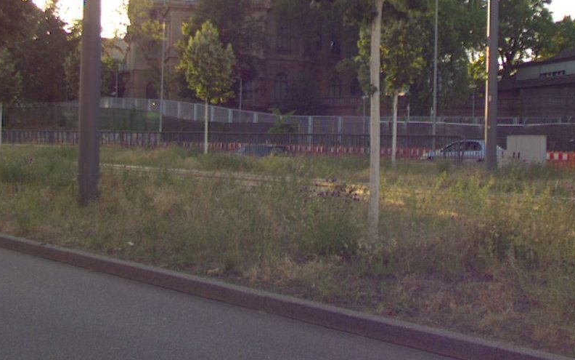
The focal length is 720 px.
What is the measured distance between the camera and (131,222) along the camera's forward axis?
9.44 metres

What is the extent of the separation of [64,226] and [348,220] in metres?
3.83

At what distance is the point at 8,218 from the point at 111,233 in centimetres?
214

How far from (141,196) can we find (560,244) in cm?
645

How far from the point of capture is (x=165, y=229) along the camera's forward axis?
28.5 feet

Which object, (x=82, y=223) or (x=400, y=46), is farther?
(x=400, y=46)

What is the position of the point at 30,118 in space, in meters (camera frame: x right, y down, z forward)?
(-26.32, -6.20, 74.23)

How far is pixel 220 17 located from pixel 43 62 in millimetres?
17915

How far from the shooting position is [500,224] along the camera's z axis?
756 centimetres

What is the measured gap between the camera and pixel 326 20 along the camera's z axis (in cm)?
7141

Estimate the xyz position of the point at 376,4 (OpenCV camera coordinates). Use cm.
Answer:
(101, -192, 804)

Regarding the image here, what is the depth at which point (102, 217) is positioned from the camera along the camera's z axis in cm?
987

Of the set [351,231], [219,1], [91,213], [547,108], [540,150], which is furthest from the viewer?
[219,1]

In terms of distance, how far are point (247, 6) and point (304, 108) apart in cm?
1511

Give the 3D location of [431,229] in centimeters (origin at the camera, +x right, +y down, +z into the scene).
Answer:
(185, 60, 936)

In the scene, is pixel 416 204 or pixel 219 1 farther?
pixel 219 1

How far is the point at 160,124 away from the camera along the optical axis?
55948 mm

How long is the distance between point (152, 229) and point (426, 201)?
4360 millimetres

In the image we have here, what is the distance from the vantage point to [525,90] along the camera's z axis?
72.4 m

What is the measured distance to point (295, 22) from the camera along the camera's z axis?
71751mm

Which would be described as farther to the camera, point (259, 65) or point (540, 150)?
point (259, 65)

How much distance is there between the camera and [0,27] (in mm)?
14102

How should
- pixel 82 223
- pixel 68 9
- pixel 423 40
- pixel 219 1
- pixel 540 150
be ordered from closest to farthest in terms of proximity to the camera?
pixel 82 223
pixel 540 150
pixel 423 40
pixel 219 1
pixel 68 9
